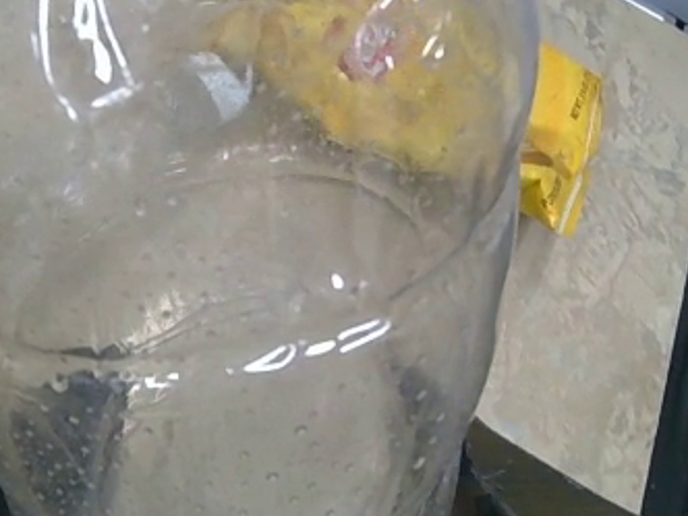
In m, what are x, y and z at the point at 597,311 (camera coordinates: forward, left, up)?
(0.477, -0.147, -0.031)

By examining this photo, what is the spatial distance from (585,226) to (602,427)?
127mm

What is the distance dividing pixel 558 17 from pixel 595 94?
0.095m

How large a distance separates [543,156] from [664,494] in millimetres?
195

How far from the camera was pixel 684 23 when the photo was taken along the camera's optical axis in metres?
0.670

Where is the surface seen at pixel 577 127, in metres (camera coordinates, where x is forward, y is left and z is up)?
(0.499, -0.142, 0.080)

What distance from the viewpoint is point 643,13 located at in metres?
0.624

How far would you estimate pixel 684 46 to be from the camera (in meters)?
0.620

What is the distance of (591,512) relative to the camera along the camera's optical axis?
8.3cm

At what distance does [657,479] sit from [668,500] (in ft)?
0.037

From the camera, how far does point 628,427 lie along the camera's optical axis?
17.63 inches

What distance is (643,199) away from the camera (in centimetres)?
53.1

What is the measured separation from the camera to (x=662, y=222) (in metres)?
0.527

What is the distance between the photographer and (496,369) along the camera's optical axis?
0.437m

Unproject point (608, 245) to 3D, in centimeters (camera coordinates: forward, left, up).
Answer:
(50.3, -16.1, 0.8)

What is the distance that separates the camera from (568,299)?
0.475 m
